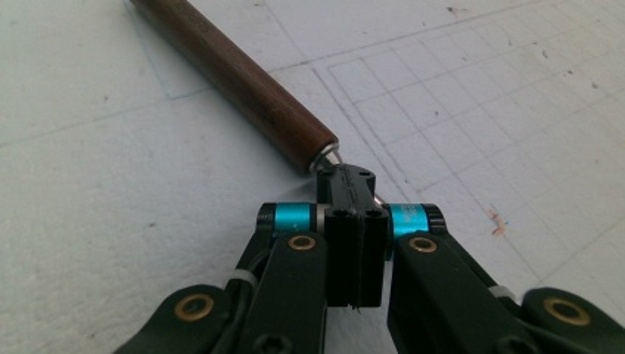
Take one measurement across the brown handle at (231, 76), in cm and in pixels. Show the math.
True size ≈ 1.6 cm
Edge pixels: (220, 88), (249, 58)
Size in pixels = sqrt((249 - 220)^2 + (88 - 58)^2) = 42 px
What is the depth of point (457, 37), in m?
0.179
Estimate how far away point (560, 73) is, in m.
0.176
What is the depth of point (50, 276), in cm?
9.1
